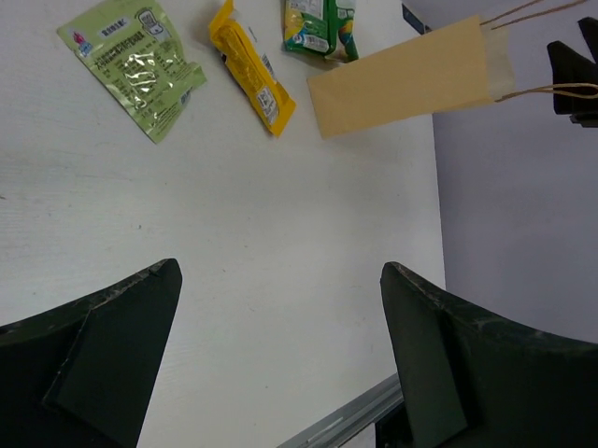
> What depth would a depth sensor at the camera report for the green pouch at pixel [320, 23] (cm)?
Approximately 46.8cm.
> Can you tell me which is farther away, the yellow-orange bar at pixel [252, 70] or the pale-green square at pixel [131, 61]?
The yellow-orange bar.
> whats closer to the camera the bag at pixel [402, 79] or the surface at [182, 199]
The surface at [182, 199].
> What's the distance to the surface at [549, 21] from the camera position (cm)?
Approximately 70.7cm.
> Depth reading at the surface at [297, 96] (cm)?
Approximately 46.9cm.
> please estimate depth for the surface at [456, 236]
(in cm)
Approximately 82.7cm.
> What's the range from the camera to the surface at [504, 371] (cm)?
Approximately 6.2cm.
> Tell me how far into the scene the surface at [184, 222] sits, measured from the camera. (in cm)
Approximately 33.7cm.
